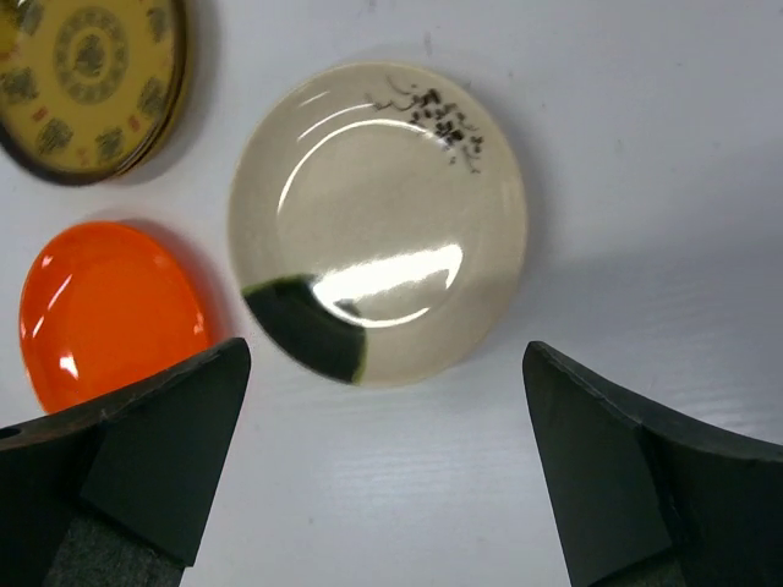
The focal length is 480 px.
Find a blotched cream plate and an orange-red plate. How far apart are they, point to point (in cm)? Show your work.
Blotched cream plate: pixel (379, 214), depth ≈ 24.3 cm
Orange-red plate: pixel (113, 312), depth ≈ 29.9 cm
Difference in the image plane ≈ 17.8 cm
Depth difference = 29.9 - 24.3 = 5.6 cm
Distance = √(difference in the image plane² + depth difference²) = √(17.8² + 5.6²) = 18.7 cm
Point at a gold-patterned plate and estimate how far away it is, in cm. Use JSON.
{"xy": [91, 67], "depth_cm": 28.2}
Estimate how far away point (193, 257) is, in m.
0.282
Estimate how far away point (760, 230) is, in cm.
19.4
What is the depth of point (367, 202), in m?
0.244
